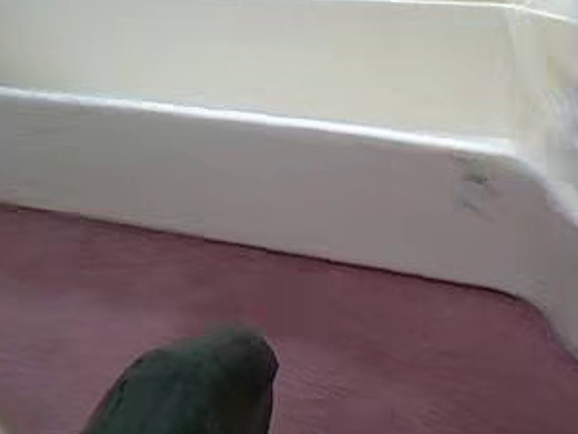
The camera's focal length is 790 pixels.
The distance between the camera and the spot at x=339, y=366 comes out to 0.171 m.
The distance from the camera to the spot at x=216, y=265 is 0.209 m.
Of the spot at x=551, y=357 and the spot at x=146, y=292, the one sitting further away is the spot at x=146, y=292.
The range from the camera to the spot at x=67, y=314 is 0.212 m.
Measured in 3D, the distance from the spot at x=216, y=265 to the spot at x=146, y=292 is 0.019 m.
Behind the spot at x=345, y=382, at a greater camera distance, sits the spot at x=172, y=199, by 0.040 m.
